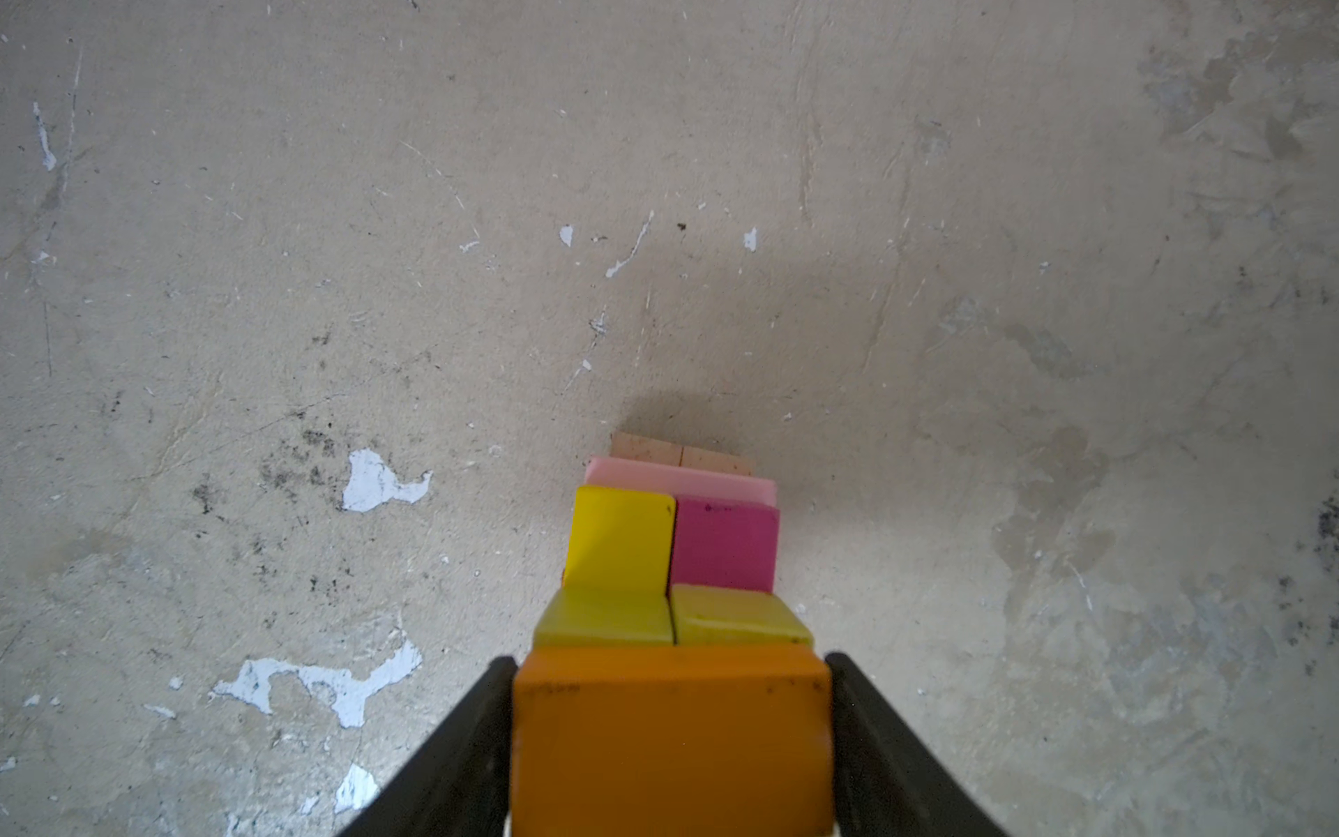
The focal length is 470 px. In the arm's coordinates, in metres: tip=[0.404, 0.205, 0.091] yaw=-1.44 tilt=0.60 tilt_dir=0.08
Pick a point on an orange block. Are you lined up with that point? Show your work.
Orange block: at (681, 739)
Where the gripper would land if it went straight down: (662, 684)
Gap right in the picture ~ 0.002 m
Gap up in the picture ~ -0.004 m
Picture right, in the arm's axes = (cos(yaw), sin(yaw)) = (cos(-1.44), sin(-1.44)) = (0.130, -0.991)
Picture up, in the arm's axes = (-sin(yaw), cos(yaw)) = (0.991, 0.130)
Move = gap right * picture right + gap up * picture up = 0.002 * (0.130, -0.991) + (-0.004) * (0.991, 0.130) = (-0.004, -0.003) m
Target = tip + move = (0.404, 0.205) + (-0.004, -0.003) = (0.400, 0.202) m
Distance to move = sqrt((-0.004)**2 + (-0.003)**2) = 0.005 m
Lined up (within 0.02 m)? 0.005 < 0.02, so yes
